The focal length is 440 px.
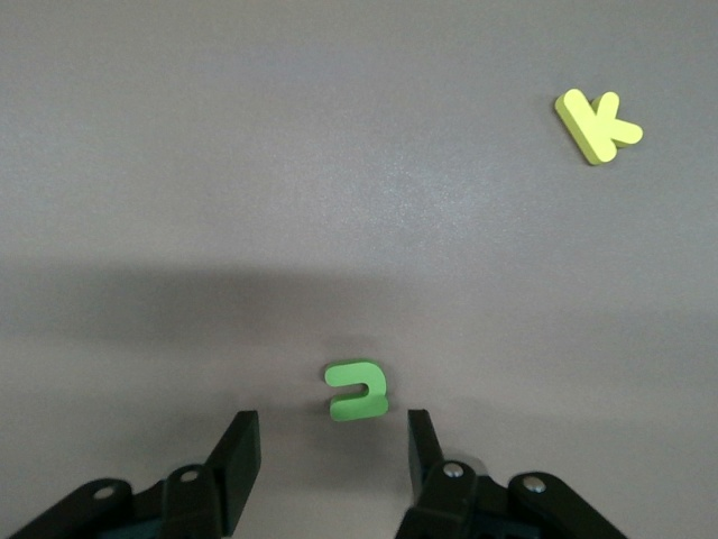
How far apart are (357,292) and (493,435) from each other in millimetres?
86

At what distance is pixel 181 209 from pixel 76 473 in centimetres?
11.6

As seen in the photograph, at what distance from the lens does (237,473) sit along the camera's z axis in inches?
5.11

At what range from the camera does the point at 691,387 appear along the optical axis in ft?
0.630

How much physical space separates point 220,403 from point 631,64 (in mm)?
224

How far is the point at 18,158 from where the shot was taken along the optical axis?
0.168m

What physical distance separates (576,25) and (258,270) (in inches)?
6.59

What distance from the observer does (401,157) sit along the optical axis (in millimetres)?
178

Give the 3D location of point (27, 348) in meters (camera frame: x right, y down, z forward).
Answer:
(-0.134, 0.031, 0.172)

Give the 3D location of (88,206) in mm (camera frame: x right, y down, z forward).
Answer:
(-108, -26, 171)

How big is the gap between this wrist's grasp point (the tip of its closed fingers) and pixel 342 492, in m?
0.040

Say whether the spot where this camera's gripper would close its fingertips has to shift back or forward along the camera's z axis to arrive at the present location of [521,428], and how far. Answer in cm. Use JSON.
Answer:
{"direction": "forward", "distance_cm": 2.4}

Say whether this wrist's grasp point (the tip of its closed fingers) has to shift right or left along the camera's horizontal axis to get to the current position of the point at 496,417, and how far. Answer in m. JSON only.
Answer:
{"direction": "right", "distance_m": 0.069}

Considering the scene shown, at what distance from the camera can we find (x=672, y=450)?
193 millimetres

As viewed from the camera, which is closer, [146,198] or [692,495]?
[146,198]

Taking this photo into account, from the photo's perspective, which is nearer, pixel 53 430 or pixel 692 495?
pixel 53 430

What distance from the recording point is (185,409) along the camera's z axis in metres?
0.178

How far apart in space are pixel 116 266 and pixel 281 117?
0.293 ft

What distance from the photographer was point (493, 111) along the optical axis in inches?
7.09

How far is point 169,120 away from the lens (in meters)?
0.171

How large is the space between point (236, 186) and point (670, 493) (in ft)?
0.765

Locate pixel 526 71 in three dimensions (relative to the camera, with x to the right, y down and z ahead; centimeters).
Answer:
(6.9, -8.4, 18.0)

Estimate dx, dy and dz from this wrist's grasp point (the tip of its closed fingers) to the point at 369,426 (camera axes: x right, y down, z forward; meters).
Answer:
(0.014, 0.006, 0.020)

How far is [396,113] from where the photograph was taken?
177 mm
